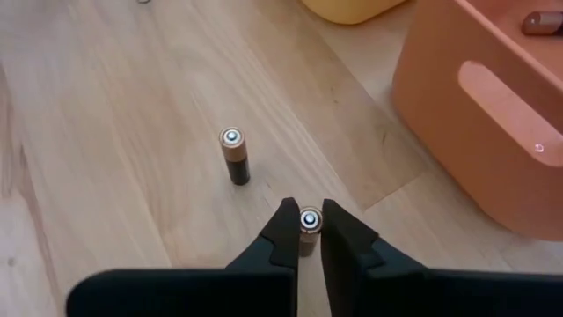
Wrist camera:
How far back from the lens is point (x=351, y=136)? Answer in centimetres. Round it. 16 centimetres
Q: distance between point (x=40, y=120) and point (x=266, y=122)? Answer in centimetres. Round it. 13 centimetres
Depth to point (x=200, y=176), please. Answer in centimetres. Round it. 15 centimetres
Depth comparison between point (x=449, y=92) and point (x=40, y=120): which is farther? point (x=40, y=120)
